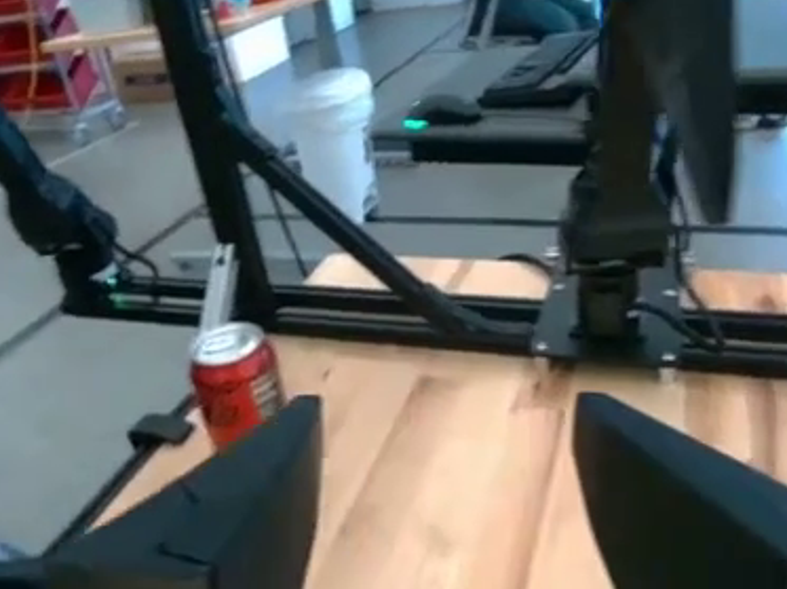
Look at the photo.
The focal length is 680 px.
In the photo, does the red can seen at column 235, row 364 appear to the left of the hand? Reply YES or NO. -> YES
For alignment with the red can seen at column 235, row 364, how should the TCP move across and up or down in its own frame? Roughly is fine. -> left: 12 centimetres, down: 16 centimetres
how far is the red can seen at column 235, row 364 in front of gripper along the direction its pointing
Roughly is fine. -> 34 centimetres
